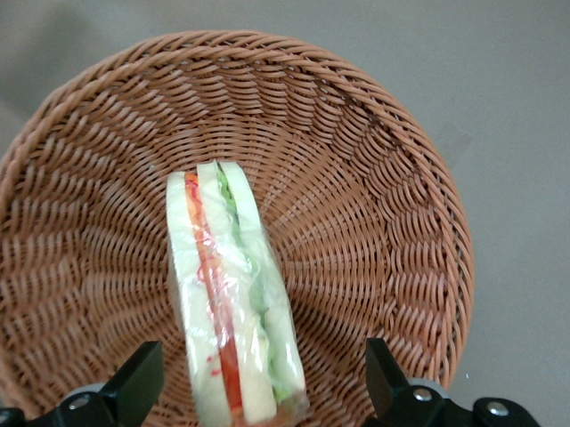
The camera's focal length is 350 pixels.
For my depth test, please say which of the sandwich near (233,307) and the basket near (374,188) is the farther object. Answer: The basket
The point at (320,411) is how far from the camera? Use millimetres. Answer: About 238 mm
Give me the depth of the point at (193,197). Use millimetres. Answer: About 196 mm
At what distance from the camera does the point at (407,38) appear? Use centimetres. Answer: About 25.6 cm
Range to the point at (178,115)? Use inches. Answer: About 9.1 in
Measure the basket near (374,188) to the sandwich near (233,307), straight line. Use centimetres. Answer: About 13.4 cm
